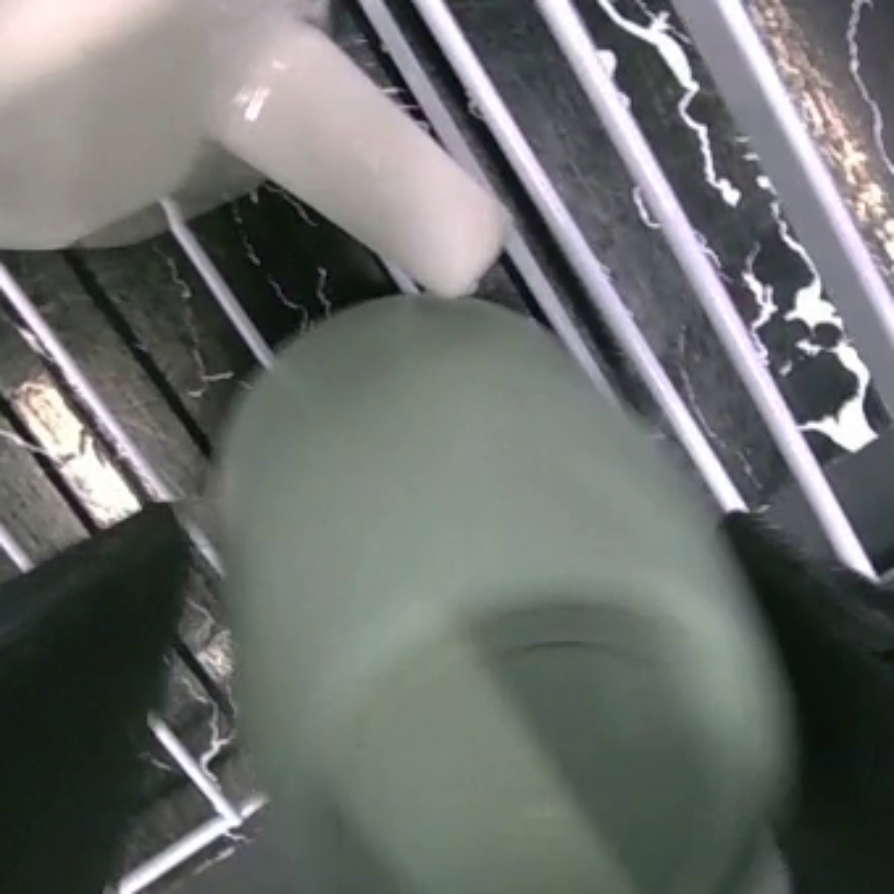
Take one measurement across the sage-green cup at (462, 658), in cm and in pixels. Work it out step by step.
Actual size ≈ 5.2 cm
Opposite edges: (248, 739), (730, 558)
Size in the image = √((730 - 248)² + (739 - 558)²) = 515 px
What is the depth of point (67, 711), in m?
0.107
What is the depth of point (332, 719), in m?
0.092
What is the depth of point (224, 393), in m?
0.210
